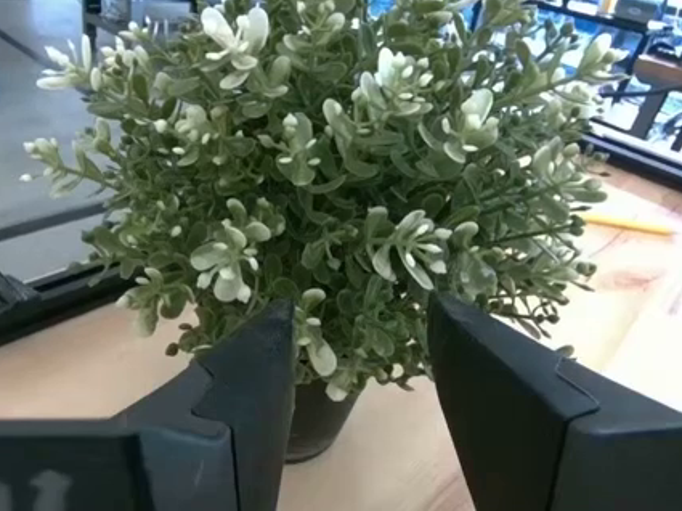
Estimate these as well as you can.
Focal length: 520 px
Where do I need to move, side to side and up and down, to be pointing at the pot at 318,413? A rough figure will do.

1 cm to the left, 10 cm down

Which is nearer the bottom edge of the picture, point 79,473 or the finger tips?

point 79,473

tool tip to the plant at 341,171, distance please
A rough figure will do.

5 cm

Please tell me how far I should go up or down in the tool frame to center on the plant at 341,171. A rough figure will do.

2 cm up

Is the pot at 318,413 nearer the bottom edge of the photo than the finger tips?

yes

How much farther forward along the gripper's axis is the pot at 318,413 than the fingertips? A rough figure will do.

9 cm

